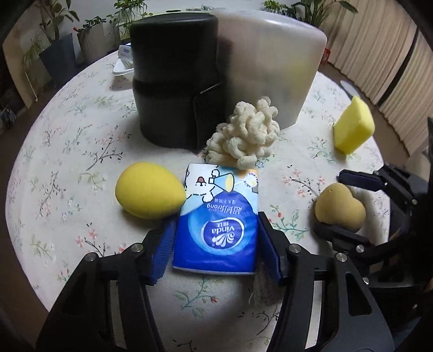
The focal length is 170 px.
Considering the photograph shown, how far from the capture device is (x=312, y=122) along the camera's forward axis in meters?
0.201

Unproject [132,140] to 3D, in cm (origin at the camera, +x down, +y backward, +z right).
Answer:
(-3.4, -15.7, -8.6)

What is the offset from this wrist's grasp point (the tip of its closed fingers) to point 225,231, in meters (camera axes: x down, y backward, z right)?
(0.001, 0.033, 0.006)

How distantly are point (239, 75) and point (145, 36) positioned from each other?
8.3 cm

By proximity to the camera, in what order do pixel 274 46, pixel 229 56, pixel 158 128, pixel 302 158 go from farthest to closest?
pixel 302 158, pixel 158 128, pixel 229 56, pixel 274 46

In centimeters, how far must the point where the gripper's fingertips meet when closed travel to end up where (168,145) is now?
7.8

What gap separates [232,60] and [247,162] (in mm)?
87

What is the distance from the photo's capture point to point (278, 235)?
3.43 inches

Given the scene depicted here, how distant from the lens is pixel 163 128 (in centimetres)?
13.7

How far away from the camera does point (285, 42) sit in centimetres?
9.0

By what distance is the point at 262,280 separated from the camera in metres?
0.104

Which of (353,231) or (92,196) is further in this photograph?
(92,196)

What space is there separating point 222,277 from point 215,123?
0.130 metres

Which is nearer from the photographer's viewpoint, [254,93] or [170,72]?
[170,72]

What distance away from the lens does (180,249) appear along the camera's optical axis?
9.3cm

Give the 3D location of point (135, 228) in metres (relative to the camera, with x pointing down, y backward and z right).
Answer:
(0.043, -0.116, -0.063)

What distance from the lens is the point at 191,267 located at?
88 millimetres

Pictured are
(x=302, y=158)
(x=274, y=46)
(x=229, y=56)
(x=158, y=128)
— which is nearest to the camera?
(x=274, y=46)

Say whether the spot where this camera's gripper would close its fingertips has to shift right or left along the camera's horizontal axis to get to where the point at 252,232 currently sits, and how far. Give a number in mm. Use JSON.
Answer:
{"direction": "right", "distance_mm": 24}

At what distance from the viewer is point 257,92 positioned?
131 millimetres

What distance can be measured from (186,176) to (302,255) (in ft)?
0.290

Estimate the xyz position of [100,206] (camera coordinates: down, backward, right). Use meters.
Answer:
(0.029, -0.120, -0.101)

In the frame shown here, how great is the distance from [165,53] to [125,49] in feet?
0.670

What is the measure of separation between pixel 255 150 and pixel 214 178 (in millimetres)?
35

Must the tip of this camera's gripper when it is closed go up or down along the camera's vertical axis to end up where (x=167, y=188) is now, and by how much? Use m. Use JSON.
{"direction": "up", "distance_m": 0.026}

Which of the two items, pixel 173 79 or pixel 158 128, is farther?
pixel 158 128

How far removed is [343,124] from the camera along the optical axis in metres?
0.167
